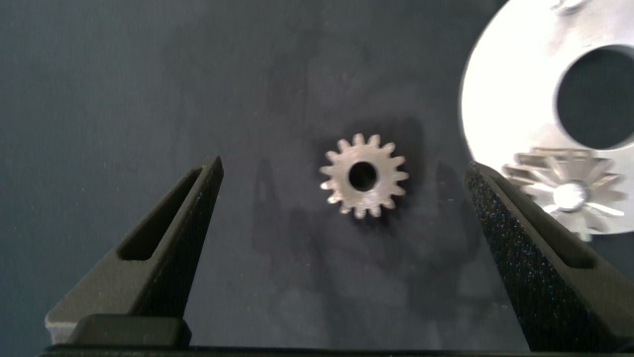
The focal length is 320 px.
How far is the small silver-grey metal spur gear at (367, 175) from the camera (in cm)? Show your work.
True size ≈ 3.7 cm
Edges: (331, 178), (407, 173)
Size in the image = √((407 − 331)² + (178 − 173)²) = 76 px
Distance = focal length × true size ÷ size in the image = 320 × 3.7 ÷ 76 = 15.6 cm
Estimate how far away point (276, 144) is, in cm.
18.5
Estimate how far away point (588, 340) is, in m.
0.066
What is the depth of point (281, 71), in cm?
17.9
